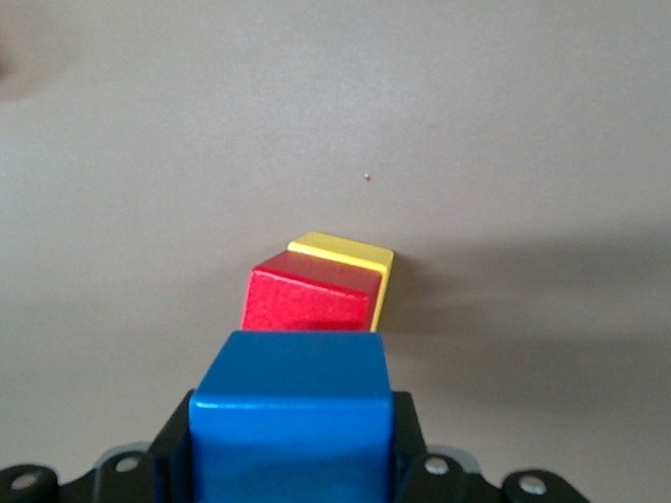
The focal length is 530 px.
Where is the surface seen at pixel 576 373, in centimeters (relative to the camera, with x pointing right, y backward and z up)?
(13.3, -29.2, -6.7)

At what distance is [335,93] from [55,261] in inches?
8.28

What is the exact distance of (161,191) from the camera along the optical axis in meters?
0.319

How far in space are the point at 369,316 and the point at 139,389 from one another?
0.198m

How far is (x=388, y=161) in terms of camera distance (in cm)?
29.1

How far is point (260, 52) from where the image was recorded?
0.966 ft

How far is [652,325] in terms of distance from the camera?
28.1 centimetres

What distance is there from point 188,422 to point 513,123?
223 mm

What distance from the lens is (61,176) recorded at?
329 mm

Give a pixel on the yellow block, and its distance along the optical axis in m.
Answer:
[347,256], 0.262 m

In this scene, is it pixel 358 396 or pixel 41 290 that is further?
pixel 41 290

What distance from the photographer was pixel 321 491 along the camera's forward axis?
13.6 centimetres

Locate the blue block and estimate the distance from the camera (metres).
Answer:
(291, 424), 0.134 metres

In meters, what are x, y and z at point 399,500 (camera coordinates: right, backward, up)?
(0.012, -0.104, -0.048)

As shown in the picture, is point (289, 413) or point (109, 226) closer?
point (289, 413)

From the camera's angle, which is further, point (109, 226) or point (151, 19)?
point (109, 226)

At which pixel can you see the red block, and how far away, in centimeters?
[308,297], 21.2 centimeters

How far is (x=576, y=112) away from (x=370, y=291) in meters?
0.153

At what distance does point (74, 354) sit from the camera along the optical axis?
348mm

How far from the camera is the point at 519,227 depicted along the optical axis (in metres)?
0.285
